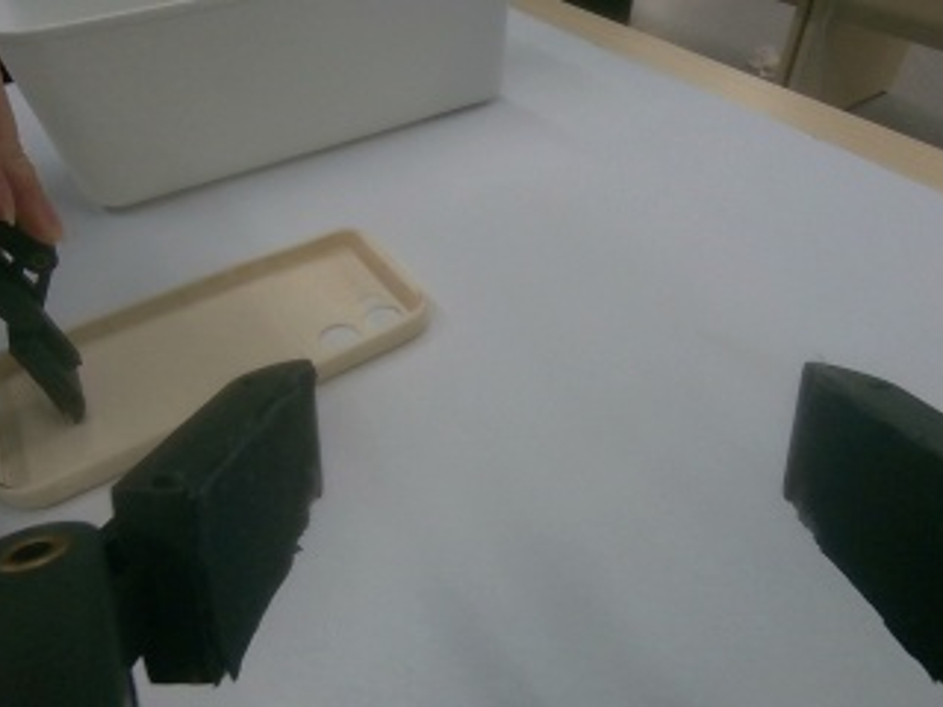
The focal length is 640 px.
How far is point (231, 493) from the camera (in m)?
0.069
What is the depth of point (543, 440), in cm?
23.8
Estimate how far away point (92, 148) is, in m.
0.311
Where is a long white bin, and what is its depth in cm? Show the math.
Pixel: (240, 89)
Edge pixels: (30, 104), (478, 104)
Apparent span = 478 − 30 = 448 px
True span ≈ 24.5 cm
Distance = focal length × true span ÷ apparent span = 640 × 24.5 ÷ 448 = 35.0 cm
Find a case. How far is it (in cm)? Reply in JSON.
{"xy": [228, 334], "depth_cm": 27.6}
